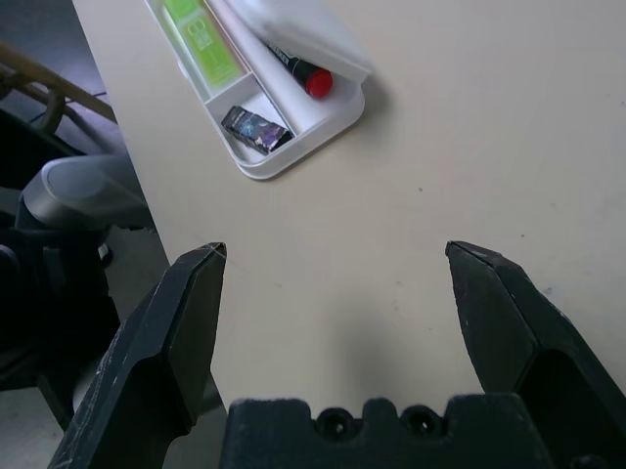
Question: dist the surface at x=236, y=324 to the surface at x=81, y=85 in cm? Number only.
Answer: 164.9

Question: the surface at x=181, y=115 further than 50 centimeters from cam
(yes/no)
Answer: No.

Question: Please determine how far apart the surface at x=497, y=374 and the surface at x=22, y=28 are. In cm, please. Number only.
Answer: 232.6

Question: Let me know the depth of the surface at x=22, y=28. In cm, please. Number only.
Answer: 173.1

